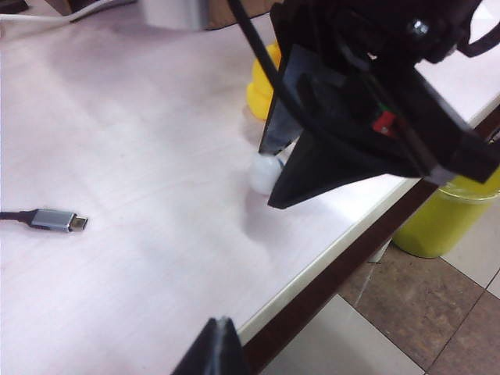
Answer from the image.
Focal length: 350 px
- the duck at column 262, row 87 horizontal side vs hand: right
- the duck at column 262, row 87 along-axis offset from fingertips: 7.1 inches
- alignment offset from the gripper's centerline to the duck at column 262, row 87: 0.4 inches right / 0.9 inches up
